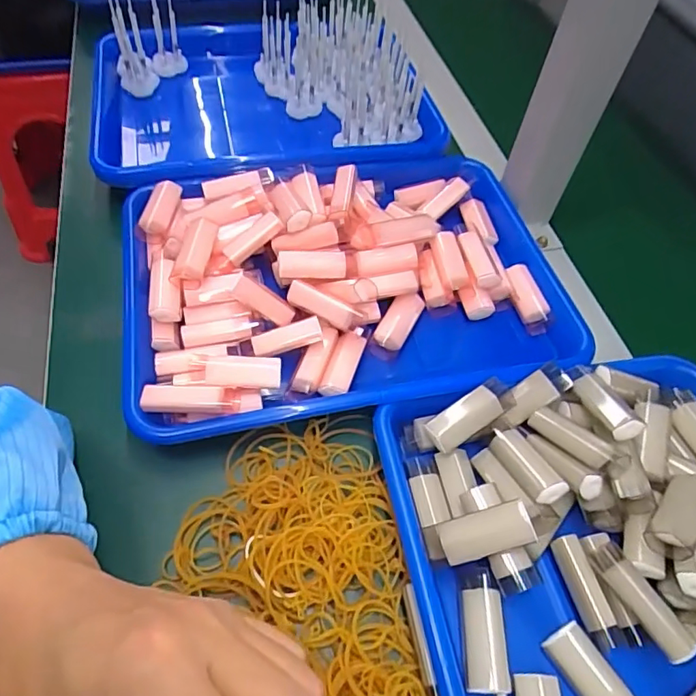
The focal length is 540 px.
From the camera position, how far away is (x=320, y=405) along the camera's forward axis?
35.1 centimetres

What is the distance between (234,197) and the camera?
1.437ft

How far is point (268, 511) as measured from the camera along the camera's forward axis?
1.049ft

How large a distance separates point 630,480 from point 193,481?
0.911 feet

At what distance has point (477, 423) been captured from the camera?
0.351 m

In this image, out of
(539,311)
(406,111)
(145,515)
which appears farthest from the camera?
(406,111)

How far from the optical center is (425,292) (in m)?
0.424

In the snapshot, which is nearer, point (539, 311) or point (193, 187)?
point (539, 311)

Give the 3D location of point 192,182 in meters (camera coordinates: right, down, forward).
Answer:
(-0.135, -0.143, 0.462)

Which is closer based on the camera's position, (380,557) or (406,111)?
(380,557)

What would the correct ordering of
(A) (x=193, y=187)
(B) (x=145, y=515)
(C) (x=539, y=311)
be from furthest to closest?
(A) (x=193, y=187) > (C) (x=539, y=311) > (B) (x=145, y=515)

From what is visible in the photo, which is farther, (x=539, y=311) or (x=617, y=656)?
(x=539, y=311)

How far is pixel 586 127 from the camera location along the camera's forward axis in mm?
425

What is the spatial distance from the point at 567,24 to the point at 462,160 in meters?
0.137

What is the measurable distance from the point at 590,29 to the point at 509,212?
143 millimetres

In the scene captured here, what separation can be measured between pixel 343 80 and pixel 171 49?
191mm

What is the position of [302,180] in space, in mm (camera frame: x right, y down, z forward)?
(-38, -139, 446)

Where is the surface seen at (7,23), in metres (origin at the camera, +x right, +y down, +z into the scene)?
(-0.637, -0.607, 0.992)

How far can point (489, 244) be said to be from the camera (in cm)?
46.9

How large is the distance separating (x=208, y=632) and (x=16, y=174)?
1.329 meters

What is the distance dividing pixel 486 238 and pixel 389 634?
1.040ft

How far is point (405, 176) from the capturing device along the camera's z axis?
510 millimetres

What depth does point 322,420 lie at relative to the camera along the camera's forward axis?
0.371 m
